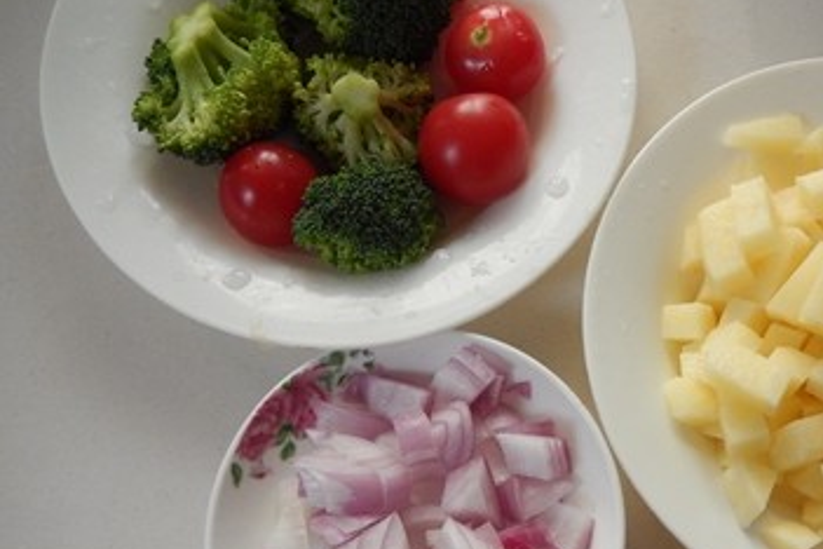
Estimate how far from the lens the broccoli stem at column 202, row 52 is. (Unit: inches) Format: JSON
=> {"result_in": 18.1}
Distance between the cherry tomato at column 474, row 148 and the broccoli stem at column 202, row 52 please
(Unit: inches) Format: JSON
=> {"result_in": 3.2}
For this image, determine the depth of the green broccoli at column 216, row 80. (Unit: inches) Format: JSON
=> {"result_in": 18.2}
Estimate the true distance between the green broccoli at column 216, row 80 and the spot at pixel column 343, row 280. (Unit: inches) Format: JSON
=> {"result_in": 2.6}
Under 10 in from the camera, the cherry tomato at column 474, row 148? Format: JSON
=> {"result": false}
How far is the spot at pixel column 402, row 451 from me, looking through this camera, in inches? Format: JSON
=> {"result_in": 18.1}
Distance from the spot at pixel column 402, row 451 to the spot at pixel column 613, row 296, in inches? Format: JSON
=> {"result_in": 2.9}
Depth reading at the spot at pixel column 24, row 456, in inches? Format: JSON
=> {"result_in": 19.3}
